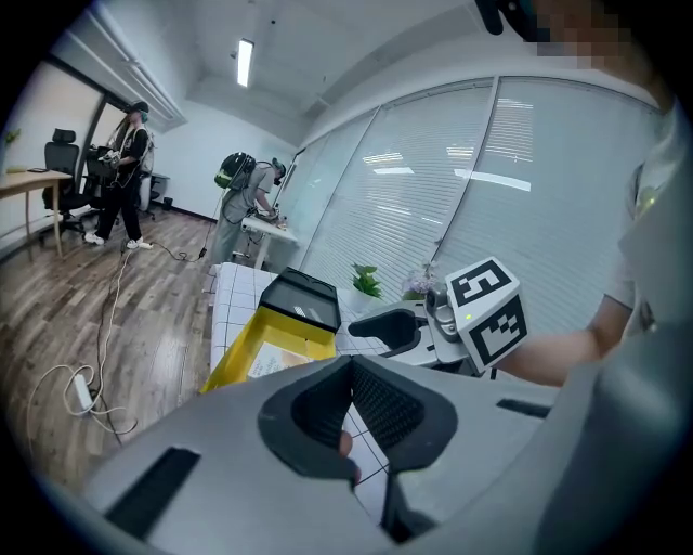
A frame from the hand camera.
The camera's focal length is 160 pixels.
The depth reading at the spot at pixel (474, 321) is 10.3 centimeters.
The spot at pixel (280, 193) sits 333.6 centimeters from the camera.
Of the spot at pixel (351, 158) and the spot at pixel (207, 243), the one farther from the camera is the spot at pixel (207, 243).
